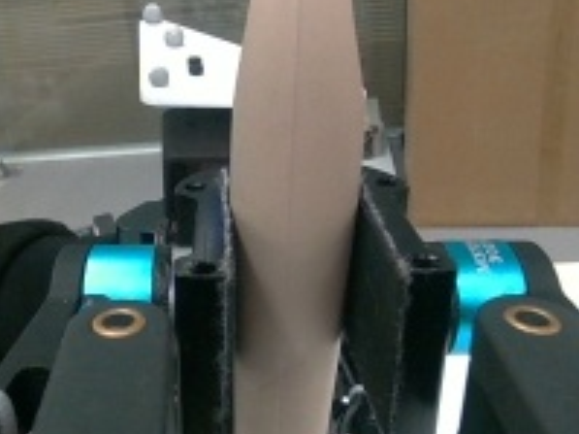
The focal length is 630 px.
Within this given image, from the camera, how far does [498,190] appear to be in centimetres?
188.0

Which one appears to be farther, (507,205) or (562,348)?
(507,205)

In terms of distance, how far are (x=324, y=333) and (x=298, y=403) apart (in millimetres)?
16

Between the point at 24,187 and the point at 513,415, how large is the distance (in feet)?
8.823

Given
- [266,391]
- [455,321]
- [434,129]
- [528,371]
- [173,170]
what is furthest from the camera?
[434,129]

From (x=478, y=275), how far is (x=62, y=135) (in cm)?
279.3

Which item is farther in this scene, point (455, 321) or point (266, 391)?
point (266, 391)

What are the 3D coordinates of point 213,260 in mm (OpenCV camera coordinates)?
(-10, 6, 81)

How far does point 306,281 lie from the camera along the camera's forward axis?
0.095m

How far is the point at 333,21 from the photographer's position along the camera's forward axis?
85 mm

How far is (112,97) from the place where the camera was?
2.581 meters

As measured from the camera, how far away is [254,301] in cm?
9.8

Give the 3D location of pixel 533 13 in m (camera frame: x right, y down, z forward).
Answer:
(0.612, -0.517, 1.653)

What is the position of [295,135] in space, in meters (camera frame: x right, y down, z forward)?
(0.001, -0.011, 0.088)

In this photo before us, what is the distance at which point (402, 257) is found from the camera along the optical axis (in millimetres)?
83

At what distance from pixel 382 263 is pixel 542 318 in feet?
0.069

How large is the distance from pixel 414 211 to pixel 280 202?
188.5 cm

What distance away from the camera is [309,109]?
0.284 feet

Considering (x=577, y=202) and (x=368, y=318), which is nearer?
(x=368, y=318)

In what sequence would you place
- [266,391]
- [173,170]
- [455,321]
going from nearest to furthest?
[455,321] → [266,391] → [173,170]

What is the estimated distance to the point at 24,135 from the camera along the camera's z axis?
105.02 inches

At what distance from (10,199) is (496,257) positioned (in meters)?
2.576

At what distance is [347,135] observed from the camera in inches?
3.50
